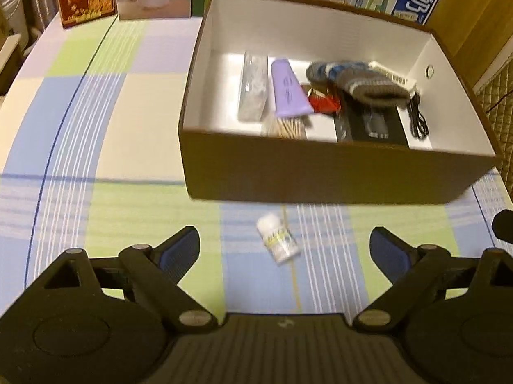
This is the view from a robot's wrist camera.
Operator: How long is the small white pill bottle in reality? Answer in centimetres.
Robot: 5.0
Operator: Work out how far the purple tube at (292, 102) is from the sock at (365, 84). Answer in centimetres.
Robot: 9.3
Operator: quick check: the box at (230, 161) or the purple tube closer to cam?
Robot: box
Operator: the depth at the sock at (365, 84)? Answer in centimetres.
Robot: 35.0
Operator: Give the depth of the small white pill bottle relative to the camera. Answer in centimetres.
Robot: 28.7
